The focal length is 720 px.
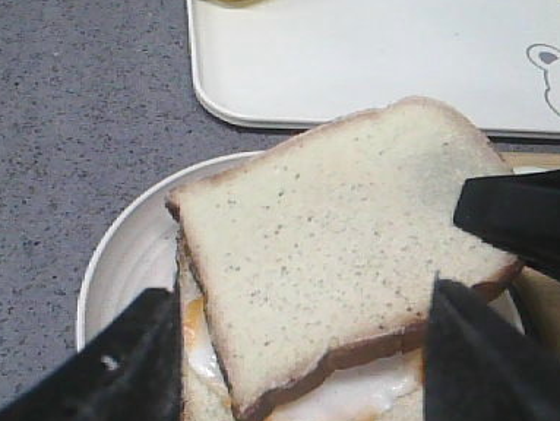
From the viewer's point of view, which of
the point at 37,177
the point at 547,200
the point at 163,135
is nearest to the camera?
the point at 547,200

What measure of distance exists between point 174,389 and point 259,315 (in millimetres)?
167

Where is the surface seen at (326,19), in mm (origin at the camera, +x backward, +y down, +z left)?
(-511, -138, -34)

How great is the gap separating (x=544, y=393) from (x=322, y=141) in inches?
9.40

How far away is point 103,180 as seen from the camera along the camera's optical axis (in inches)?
14.94

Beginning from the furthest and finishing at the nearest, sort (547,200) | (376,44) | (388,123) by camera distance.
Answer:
(376,44)
(388,123)
(547,200)

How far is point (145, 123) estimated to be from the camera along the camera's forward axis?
0.413 m

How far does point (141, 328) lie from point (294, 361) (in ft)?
0.559

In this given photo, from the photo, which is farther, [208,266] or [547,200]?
[208,266]

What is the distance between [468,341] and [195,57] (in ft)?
1.202

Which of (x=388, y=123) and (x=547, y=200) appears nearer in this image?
(x=547, y=200)

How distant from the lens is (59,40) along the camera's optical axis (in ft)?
1.464

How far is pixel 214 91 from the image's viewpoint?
43.7cm

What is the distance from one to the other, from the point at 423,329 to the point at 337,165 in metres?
0.079

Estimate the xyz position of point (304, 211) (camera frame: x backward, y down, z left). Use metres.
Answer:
(-0.295, 0.000, -0.010)

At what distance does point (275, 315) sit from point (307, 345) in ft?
0.057

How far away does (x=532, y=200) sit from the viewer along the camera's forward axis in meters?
0.268

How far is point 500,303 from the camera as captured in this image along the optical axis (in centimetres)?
34.7

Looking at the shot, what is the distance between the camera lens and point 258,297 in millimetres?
277

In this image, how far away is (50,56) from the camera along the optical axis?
17.13 inches

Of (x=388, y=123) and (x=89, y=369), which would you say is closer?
(x=89, y=369)

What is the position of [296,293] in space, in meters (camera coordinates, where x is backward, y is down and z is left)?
(-0.276, 0.031, -0.006)

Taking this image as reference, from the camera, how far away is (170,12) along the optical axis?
1.593 ft
